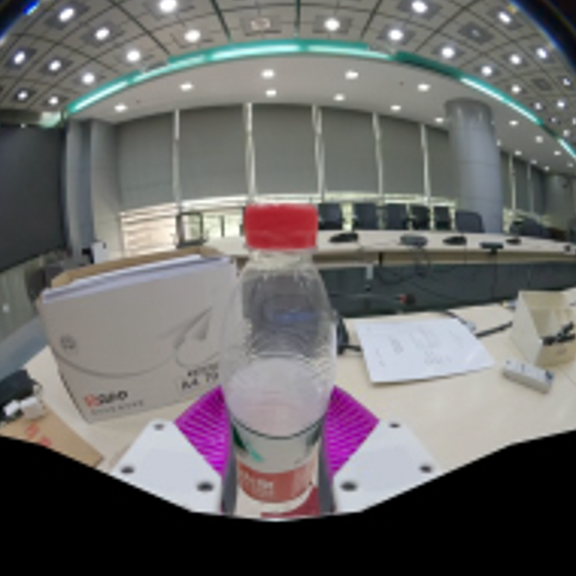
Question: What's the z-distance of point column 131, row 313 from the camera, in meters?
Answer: Depth: 0.308 meters.

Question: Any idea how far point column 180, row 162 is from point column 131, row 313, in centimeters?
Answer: 493.6 centimeters

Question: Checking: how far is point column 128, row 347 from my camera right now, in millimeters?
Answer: 315 millimeters from the camera.

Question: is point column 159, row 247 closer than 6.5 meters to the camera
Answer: yes

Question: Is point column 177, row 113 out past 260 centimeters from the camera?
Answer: yes

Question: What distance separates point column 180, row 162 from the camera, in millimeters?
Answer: 4248 millimeters from the camera.

